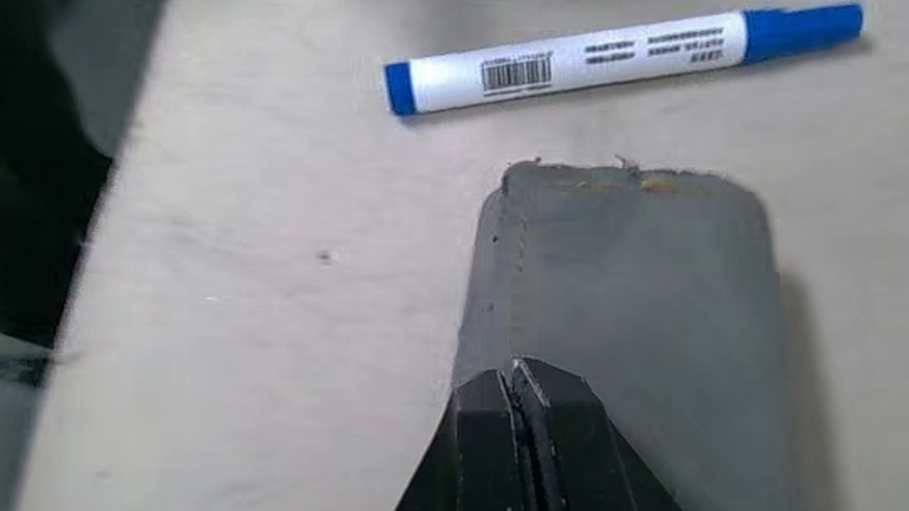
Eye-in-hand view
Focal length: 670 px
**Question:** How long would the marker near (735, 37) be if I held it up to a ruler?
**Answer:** ~12.2 cm

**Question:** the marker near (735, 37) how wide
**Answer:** ~1.2 cm

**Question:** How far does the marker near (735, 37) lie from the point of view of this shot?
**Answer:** ~16.7 cm

